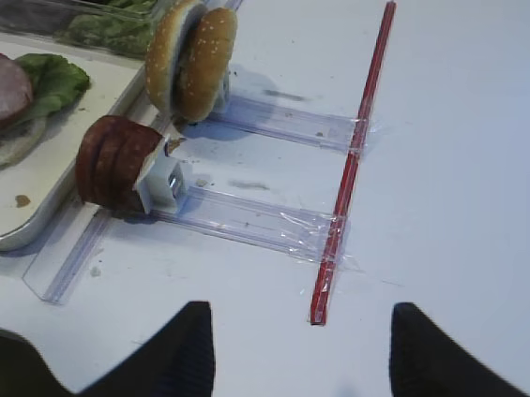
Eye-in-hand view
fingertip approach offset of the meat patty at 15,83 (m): 0.253
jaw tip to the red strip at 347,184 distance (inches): 10.1
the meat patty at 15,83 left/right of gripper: left
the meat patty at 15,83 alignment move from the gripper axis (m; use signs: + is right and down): (-0.210, -0.036)
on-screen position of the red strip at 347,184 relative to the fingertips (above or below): above
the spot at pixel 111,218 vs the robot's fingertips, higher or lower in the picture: higher
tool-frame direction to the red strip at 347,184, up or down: down
